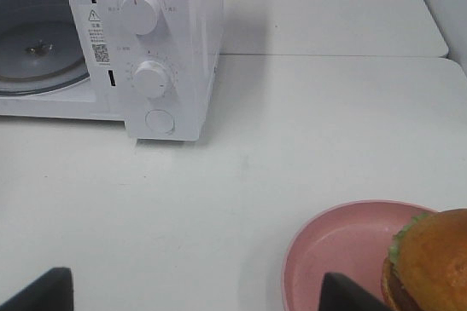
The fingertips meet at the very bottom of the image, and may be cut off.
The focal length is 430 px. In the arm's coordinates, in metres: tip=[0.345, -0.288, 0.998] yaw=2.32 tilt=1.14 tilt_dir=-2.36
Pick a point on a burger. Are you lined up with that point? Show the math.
Burger: at (438, 273)
Spot straight below the gripper: below the picture
Gap right in the picture ≈ 0.159 m
Gap up in the picture ≈ 0.102 m
Picture right, in the arm's axes = (cos(yaw), sin(yaw)) = (cos(2.32), sin(2.32)) = (-0.681, 0.732)
Picture up, in the arm's axes = (-sin(yaw), cos(yaw)) = (-0.732, -0.681)
Move = gap right × picture right + gap up × picture up = 0.159 × (-0.681, 0.732) + 0.102 × (-0.732, -0.681) = (-0.183, 0.047) m
Target = tip + move = (0.345, -0.288) + (-0.183, 0.047) = (0.162, -0.241) m
Length of the move = √((-0.183)² + 0.047²) = 0.189 m
Lined up (within 0.02 m)? 0.189 ≥ 0.02, so no
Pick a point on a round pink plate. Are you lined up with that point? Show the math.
Round pink plate: at (335, 255)
Spot straight below the gripper: below the picture
Gap right in the picture ≈ 0.123 m
Gap up in the picture ≈ 0.179 m
Picture right, in the arm's axes = (cos(yaw), sin(yaw)) = (cos(2.32), sin(2.32)) = (-0.681, 0.732)
Picture up, in the arm's axes = (-sin(yaw), cos(yaw)) = (-0.732, -0.681)
Move = gap right × picture right + gap up × picture up = 0.123 × (-0.681, 0.732) + 0.179 × (-0.732, -0.681) = (-0.215, -0.032) m
Target = tip + move = (0.345, -0.288) + (-0.215, -0.032) = (0.130, -0.320) m
Length of the move = √((-0.215)² + (-0.032)²) = 0.217 m
Lined up (within 0.02 m)? 0.217 ≥ 0.02, so no
